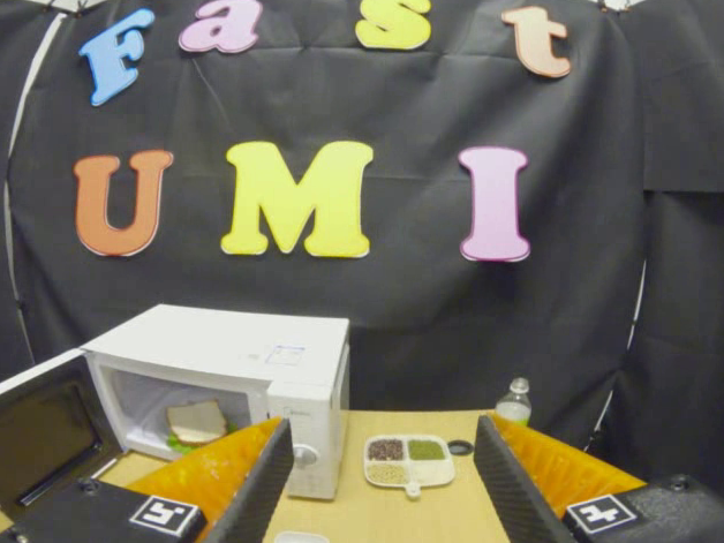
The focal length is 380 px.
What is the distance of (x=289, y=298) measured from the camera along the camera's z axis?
0.889m

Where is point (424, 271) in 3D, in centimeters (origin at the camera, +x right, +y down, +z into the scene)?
(14.7, 0.0, 85.6)

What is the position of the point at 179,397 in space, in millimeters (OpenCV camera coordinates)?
(-356, 273, 617)

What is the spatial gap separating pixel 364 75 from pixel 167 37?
62.0 centimetres

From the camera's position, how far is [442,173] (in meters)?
0.835

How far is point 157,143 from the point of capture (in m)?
0.821

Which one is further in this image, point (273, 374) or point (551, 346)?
point (551, 346)

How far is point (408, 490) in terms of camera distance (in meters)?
0.494

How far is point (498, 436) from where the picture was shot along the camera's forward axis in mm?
116

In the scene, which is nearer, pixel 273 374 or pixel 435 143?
pixel 273 374

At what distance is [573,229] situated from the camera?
81.4cm

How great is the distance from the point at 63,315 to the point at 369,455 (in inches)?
40.92

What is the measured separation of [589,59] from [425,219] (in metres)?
0.734

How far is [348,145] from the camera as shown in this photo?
0.846 meters

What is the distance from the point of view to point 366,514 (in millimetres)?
447

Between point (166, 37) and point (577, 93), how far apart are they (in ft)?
3.808

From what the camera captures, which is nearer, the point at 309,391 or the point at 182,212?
the point at 309,391

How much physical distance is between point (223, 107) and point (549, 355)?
1.120 meters

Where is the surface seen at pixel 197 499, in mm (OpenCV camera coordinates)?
(-47, 73, 78)

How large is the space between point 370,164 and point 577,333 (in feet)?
2.377

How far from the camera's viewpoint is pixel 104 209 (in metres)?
0.847
